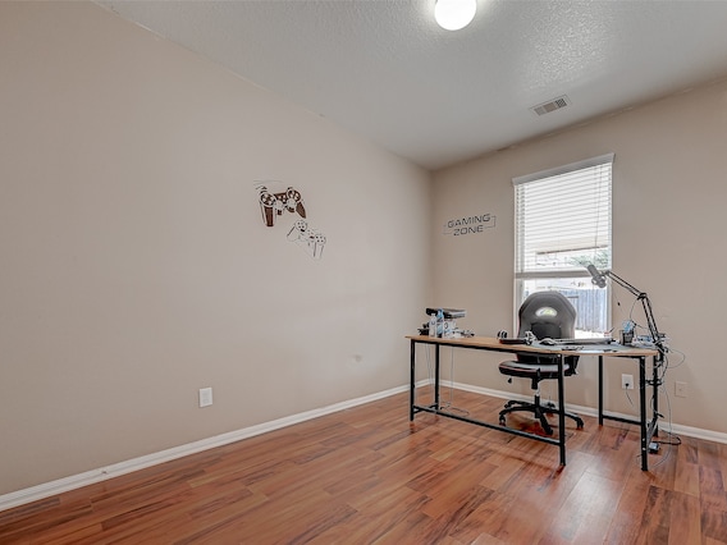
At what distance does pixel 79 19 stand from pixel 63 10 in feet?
0.25

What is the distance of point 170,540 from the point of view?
160 centimetres

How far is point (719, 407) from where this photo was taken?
8.32 ft

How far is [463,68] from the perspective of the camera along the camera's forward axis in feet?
8.46

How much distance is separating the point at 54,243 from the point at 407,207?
3.27m

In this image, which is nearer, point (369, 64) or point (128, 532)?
point (128, 532)

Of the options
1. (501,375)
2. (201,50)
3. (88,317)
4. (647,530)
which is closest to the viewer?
(647,530)

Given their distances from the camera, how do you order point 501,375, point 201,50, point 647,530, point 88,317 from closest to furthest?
point 647,530 < point 88,317 < point 201,50 < point 501,375

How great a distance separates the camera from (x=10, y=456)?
189 centimetres

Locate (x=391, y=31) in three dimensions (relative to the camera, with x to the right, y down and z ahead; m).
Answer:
(0.18, -1.54, 2.25)

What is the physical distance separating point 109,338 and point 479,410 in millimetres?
3038

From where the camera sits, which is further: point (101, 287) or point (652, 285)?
point (652, 285)

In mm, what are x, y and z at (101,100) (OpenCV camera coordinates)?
(-1589, -1047, 2209)

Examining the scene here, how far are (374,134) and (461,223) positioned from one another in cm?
147

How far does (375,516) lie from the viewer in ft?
5.73

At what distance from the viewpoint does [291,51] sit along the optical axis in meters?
2.49

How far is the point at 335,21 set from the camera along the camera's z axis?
219 centimetres

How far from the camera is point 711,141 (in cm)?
263

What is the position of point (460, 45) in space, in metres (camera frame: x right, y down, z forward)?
(0.65, -1.52, 2.34)

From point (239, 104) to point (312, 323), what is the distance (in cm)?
191

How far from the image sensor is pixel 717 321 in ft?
8.41

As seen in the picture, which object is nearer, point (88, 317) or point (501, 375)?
point (88, 317)

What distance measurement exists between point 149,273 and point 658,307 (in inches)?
152
